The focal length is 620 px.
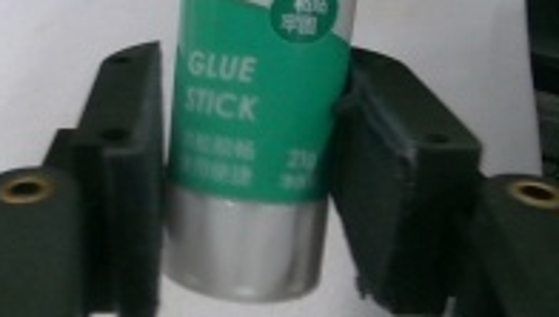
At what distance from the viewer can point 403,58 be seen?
0.372 m

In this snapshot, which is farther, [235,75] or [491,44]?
[491,44]

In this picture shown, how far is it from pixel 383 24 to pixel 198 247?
318mm

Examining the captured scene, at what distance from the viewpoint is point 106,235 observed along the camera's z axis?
8.2 cm

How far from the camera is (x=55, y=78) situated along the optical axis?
13.12 inches

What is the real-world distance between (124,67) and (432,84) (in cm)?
27.8

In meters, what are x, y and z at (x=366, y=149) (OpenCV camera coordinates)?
(0.013, -0.001, 0.096)

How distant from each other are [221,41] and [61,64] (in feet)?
0.906

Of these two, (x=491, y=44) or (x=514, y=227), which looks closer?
(x=514, y=227)

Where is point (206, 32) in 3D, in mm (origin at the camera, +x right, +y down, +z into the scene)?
(-11, -19, 95)

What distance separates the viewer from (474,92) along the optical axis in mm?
357

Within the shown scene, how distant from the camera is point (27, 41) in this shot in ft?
1.161

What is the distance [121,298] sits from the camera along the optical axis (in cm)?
8.5

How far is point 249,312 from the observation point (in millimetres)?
248

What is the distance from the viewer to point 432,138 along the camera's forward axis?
0.087 metres

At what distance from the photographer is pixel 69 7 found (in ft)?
1.252

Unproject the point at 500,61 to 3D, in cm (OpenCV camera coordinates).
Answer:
(12.7, -5.7, 37.9)

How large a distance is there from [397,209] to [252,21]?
0.115 feet

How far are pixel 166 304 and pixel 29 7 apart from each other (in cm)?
23.3

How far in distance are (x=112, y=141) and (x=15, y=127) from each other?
0.250 meters
